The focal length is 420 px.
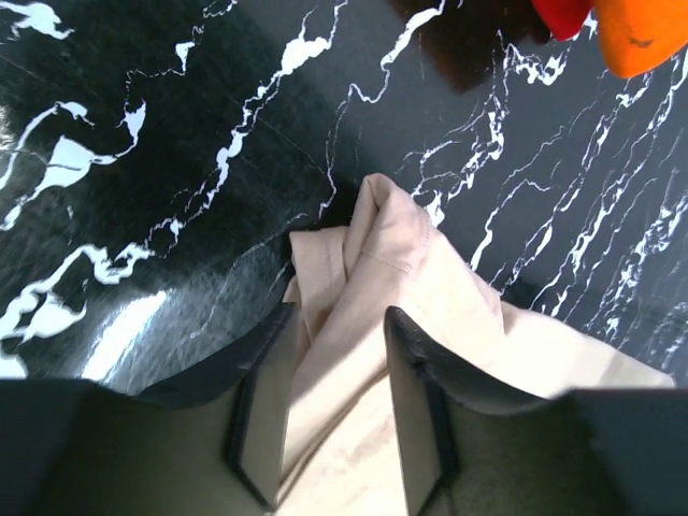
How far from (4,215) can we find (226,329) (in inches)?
3.92

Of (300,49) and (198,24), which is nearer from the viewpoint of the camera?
(198,24)

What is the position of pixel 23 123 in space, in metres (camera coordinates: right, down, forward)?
(-0.114, -0.049, 0.146)

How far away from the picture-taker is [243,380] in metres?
0.081

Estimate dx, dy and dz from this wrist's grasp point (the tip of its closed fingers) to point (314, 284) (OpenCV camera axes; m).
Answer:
(-0.013, -0.008, 0.058)

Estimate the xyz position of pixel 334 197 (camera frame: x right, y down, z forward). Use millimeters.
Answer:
(-6, -34, 221)

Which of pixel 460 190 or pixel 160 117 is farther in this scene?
pixel 460 190

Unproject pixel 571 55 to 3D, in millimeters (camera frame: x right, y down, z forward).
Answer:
(161, -147, 296)

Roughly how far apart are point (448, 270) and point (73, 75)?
0.665 ft

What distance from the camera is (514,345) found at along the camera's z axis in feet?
1.031

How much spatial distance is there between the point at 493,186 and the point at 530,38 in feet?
0.318

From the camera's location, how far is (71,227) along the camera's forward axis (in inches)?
6.36

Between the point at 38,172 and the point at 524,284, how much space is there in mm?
317

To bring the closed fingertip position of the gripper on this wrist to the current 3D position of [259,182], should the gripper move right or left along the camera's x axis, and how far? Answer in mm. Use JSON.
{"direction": "left", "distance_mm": 39}

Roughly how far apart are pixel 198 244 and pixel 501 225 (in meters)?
0.211

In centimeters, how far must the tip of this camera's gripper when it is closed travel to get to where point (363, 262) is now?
5.3

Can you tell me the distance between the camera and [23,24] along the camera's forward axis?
14.0cm

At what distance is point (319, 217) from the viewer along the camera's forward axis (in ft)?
0.720

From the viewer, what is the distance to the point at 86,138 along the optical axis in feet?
0.516

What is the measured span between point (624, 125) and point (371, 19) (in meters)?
0.269

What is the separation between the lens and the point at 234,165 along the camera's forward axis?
19.0cm

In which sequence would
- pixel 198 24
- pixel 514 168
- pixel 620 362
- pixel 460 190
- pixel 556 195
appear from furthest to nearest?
pixel 620 362
pixel 556 195
pixel 514 168
pixel 460 190
pixel 198 24

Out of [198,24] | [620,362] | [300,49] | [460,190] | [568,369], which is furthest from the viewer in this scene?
[620,362]

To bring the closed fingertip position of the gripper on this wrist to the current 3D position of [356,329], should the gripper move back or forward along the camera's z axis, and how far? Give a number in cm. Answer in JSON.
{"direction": "forward", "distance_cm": 4.3}

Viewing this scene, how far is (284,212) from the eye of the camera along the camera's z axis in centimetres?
20.8

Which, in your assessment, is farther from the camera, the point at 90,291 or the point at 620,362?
the point at 620,362

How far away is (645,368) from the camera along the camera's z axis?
1.674 ft
